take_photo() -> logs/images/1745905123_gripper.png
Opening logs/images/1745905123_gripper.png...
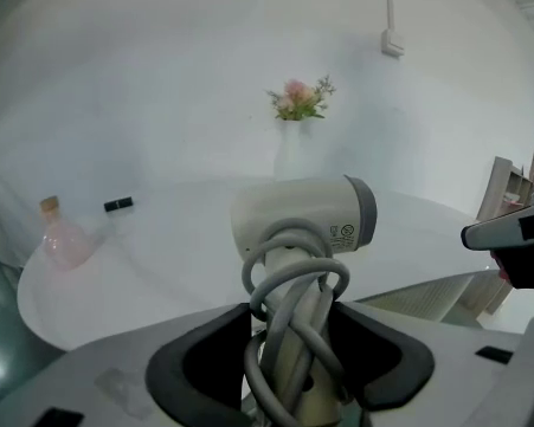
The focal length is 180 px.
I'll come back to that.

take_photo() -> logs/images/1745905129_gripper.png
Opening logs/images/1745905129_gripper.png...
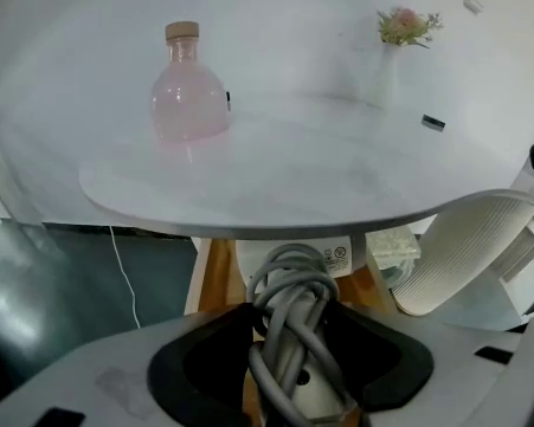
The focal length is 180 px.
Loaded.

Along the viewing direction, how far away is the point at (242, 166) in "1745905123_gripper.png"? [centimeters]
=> The estimated depth of the point at (242, 166) in "1745905123_gripper.png" from the camera is 63.9 centimetres.
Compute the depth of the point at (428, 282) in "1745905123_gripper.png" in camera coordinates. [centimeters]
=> Seen from the camera, the point at (428, 282) in "1745905123_gripper.png" lies at a depth of 18.4 centimetres.
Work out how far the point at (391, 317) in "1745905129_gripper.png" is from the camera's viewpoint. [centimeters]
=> The camera is separated from the point at (391, 317) in "1745905129_gripper.png" by 5.9 centimetres.
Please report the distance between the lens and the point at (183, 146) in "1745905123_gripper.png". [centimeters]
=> From the look of it, the point at (183, 146) in "1745905123_gripper.png" is 60.6 centimetres from the camera.
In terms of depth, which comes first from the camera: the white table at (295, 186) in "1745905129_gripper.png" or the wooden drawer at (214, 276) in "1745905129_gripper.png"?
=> Between the wooden drawer at (214, 276) in "1745905129_gripper.png" and the white table at (295, 186) in "1745905129_gripper.png", the nearer to the camera turns out to be the white table.
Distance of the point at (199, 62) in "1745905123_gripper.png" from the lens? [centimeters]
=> From the look of it, the point at (199, 62) in "1745905123_gripper.png" is 48.8 centimetres from the camera.
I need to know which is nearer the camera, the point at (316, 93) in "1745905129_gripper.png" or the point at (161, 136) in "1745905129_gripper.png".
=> Looking at the point at (316, 93) in "1745905129_gripper.png" and the point at (161, 136) in "1745905129_gripper.png", the camera sits closer to the point at (161, 136) in "1745905129_gripper.png".
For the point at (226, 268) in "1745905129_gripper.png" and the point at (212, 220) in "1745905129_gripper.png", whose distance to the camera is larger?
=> In terms of distance to the camera, between the point at (226, 268) in "1745905129_gripper.png" and the point at (212, 220) in "1745905129_gripper.png" the larger belongs to the point at (226, 268) in "1745905129_gripper.png".
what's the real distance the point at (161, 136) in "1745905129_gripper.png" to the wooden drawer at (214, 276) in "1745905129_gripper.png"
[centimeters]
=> Measured point to point, the point at (161, 136) in "1745905129_gripper.png" and the wooden drawer at (214, 276) in "1745905129_gripper.png" are 17.4 centimetres apart.
